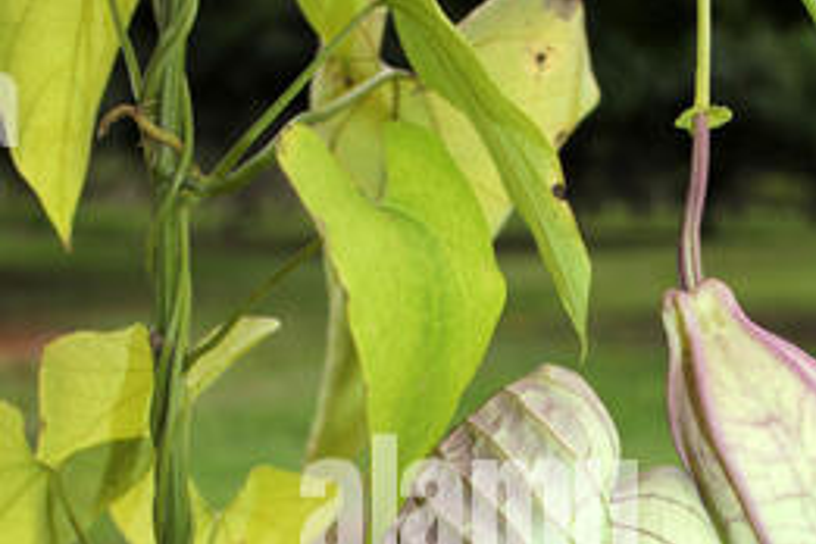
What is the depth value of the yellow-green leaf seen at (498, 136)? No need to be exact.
48 centimeters
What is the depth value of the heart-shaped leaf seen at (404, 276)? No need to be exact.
50 centimeters
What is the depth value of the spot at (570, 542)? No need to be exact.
46 centimeters
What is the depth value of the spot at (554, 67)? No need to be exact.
58 centimeters
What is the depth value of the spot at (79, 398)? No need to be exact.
60 centimeters
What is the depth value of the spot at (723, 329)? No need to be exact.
46 centimeters
